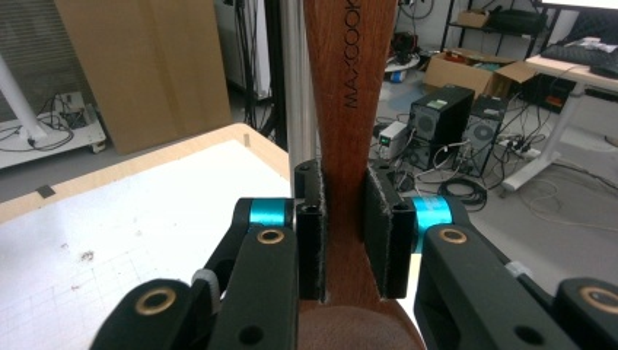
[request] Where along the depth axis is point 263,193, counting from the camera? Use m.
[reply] 0.58
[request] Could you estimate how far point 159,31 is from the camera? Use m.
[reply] 1.70
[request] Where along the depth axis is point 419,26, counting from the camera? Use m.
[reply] 3.10
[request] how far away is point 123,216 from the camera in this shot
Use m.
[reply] 0.54
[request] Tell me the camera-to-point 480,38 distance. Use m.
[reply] 2.78
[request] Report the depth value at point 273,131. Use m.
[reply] 1.69
